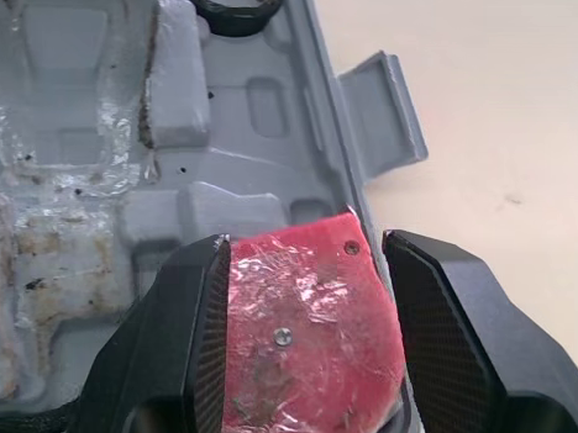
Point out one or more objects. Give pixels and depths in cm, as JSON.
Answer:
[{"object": "red tape measure", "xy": [310, 353], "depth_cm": 12.3}]

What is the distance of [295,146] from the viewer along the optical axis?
16.0 centimetres

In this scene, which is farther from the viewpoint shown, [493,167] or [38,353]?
[493,167]

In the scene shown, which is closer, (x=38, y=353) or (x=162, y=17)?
(x=38, y=353)

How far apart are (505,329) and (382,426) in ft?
0.244

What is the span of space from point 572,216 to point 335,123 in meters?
0.105

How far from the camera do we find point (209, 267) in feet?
0.262

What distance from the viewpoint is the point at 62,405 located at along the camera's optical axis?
0.114 metres

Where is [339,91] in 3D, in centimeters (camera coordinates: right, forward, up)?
(1.7, 16.5, 4.2)

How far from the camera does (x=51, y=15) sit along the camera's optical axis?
0.502ft

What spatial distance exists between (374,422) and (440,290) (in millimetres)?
61

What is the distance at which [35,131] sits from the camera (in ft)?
0.453

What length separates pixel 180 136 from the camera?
0.147m

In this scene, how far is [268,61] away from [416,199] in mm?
72

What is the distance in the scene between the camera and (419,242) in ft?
0.293

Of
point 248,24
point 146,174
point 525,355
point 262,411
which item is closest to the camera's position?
point 525,355

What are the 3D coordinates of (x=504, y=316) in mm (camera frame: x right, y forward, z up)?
(30, 69, -14)

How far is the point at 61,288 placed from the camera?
0.408 feet
